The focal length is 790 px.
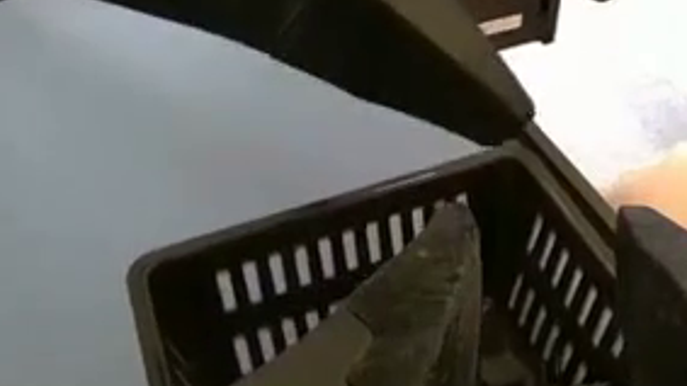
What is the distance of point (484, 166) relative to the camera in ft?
0.73

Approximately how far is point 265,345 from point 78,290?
0.08 meters

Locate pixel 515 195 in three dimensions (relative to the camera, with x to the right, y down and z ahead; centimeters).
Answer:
(5.1, 0.1, 22.8)

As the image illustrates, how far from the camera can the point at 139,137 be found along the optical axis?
32.6 centimetres

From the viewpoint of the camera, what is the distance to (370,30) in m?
0.10

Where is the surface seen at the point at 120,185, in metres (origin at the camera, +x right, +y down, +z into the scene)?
(-0.082, -0.004, 0.307)

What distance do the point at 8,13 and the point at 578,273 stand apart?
30.8 centimetres

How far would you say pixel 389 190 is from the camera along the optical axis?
215mm

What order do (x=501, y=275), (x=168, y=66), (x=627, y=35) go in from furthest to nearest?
(x=627, y=35) → (x=168, y=66) → (x=501, y=275)

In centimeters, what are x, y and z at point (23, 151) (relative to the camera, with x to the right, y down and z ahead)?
(-12.2, -1.7, 32.3)

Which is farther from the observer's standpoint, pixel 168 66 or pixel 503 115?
pixel 168 66

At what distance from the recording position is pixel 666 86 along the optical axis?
141.4 centimetres

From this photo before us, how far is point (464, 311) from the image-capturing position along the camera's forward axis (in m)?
0.08

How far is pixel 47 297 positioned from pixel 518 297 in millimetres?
151

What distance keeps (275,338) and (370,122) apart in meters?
0.12

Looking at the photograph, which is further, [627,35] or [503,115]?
[627,35]

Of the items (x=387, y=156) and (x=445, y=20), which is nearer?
(x=445, y=20)

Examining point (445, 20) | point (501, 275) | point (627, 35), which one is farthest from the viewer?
point (627, 35)

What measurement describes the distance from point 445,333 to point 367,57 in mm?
50

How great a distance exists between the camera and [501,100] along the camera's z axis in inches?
4.25

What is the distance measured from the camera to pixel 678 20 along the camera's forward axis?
61.72 inches

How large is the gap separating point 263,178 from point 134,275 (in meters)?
0.11

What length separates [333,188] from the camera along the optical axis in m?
0.30
